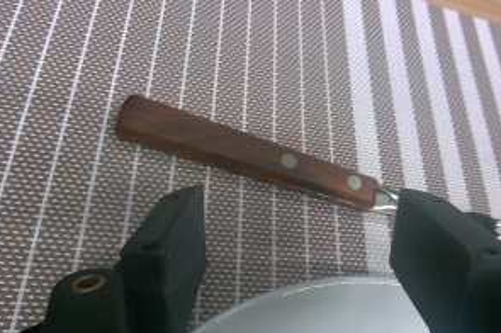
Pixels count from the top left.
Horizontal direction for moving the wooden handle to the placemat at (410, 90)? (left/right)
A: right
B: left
A
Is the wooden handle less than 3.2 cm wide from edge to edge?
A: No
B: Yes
B
